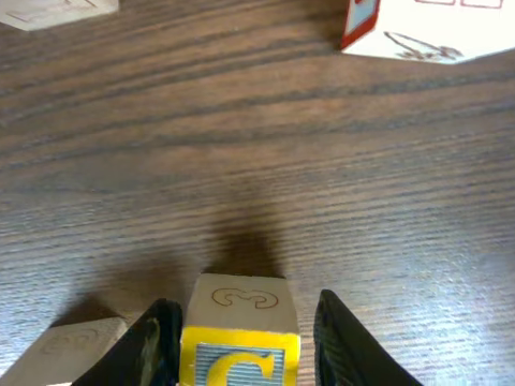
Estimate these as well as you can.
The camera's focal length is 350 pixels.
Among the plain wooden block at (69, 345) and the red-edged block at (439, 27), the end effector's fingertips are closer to the plain wooden block.
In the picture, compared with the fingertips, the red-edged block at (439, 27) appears higher.
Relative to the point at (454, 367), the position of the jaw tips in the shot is higher.
